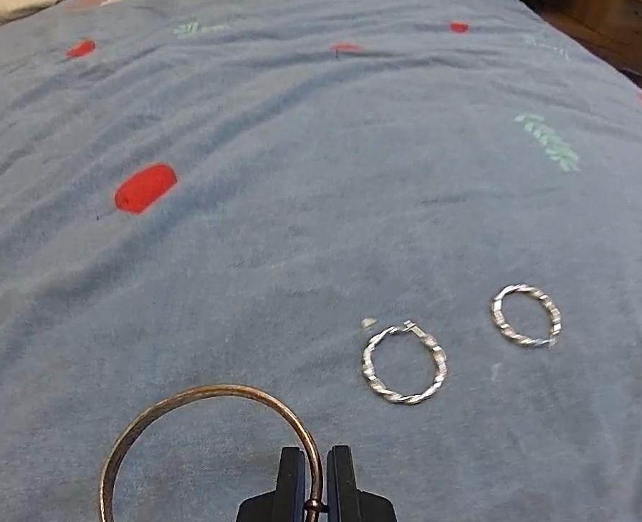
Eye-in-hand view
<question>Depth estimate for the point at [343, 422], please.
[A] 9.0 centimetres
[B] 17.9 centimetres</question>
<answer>[B] 17.9 centimetres</answer>
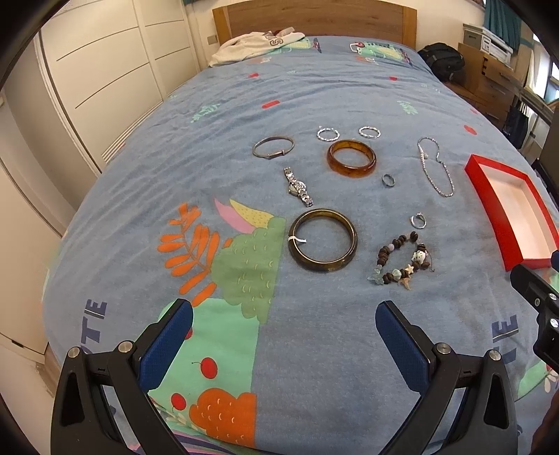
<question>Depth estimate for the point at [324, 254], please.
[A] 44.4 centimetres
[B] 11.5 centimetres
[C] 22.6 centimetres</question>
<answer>[C] 22.6 centimetres</answer>
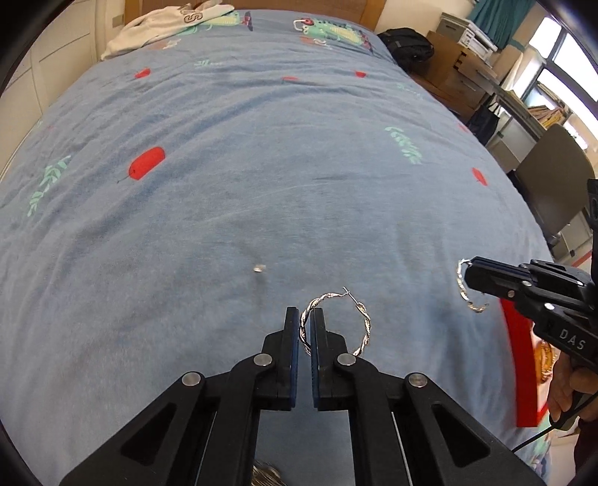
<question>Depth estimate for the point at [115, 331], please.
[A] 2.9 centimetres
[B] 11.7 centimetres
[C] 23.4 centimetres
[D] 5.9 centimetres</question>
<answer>[B] 11.7 centimetres</answer>
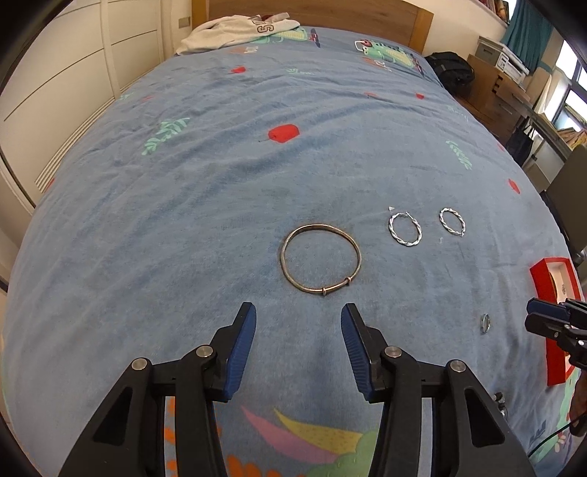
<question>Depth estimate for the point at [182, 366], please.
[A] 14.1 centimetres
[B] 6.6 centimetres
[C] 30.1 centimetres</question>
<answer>[B] 6.6 centimetres</answer>
